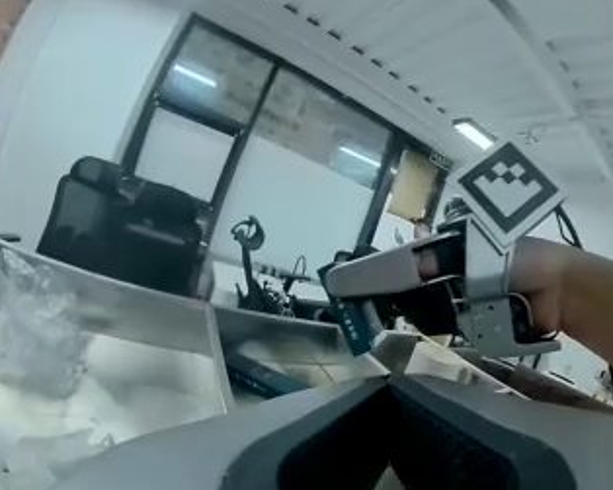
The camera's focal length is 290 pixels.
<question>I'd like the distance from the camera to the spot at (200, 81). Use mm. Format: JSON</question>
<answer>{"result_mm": 2500}</answer>
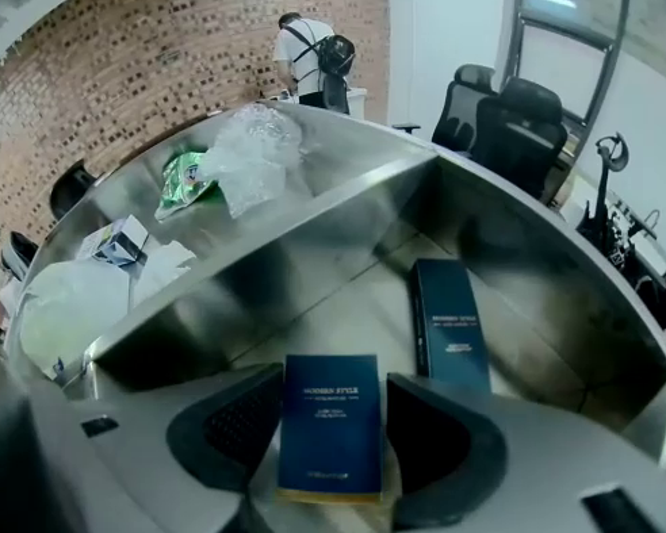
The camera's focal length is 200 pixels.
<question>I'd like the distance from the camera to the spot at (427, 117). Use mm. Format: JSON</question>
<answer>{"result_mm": 1979}</answer>
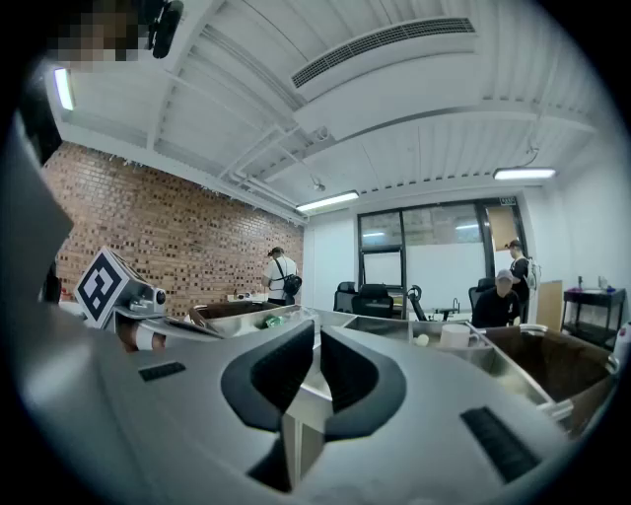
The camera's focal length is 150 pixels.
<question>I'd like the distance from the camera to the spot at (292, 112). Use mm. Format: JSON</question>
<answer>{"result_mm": 1234}</answer>
